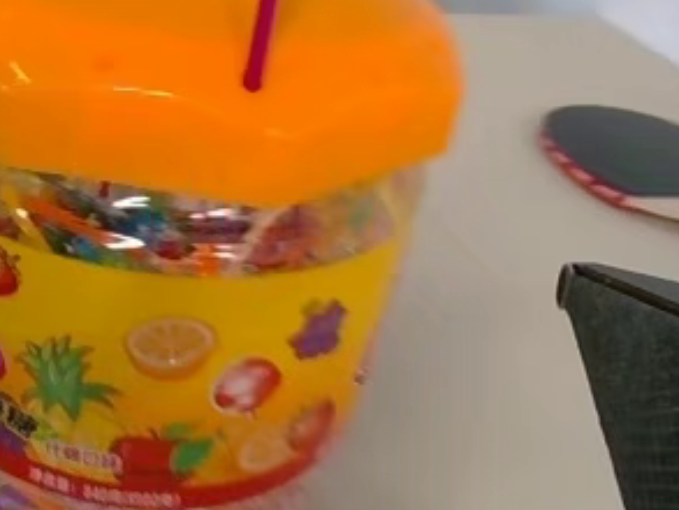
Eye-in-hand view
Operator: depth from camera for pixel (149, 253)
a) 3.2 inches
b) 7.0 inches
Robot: b) 7.0 inches
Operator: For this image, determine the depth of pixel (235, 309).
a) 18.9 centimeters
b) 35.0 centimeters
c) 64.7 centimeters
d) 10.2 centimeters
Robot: a) 18.9 centimeters
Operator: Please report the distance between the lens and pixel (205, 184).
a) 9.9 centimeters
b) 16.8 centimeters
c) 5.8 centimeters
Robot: b) 16.8 centimeters
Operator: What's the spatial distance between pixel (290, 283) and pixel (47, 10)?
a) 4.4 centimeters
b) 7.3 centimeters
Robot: b) 7.3 centimeters
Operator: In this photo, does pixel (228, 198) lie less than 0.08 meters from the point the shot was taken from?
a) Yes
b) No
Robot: b) No
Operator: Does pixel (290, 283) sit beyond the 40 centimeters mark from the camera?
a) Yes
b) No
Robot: b) No
